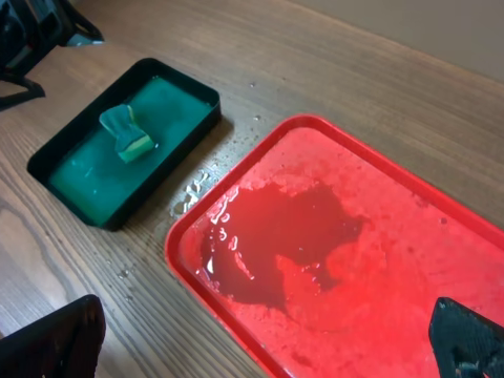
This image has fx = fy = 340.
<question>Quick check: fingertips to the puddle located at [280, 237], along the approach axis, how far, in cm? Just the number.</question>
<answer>30.4</answer>
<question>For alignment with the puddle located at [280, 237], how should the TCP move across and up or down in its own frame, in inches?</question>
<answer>right 0.6, down 6.8</answer>
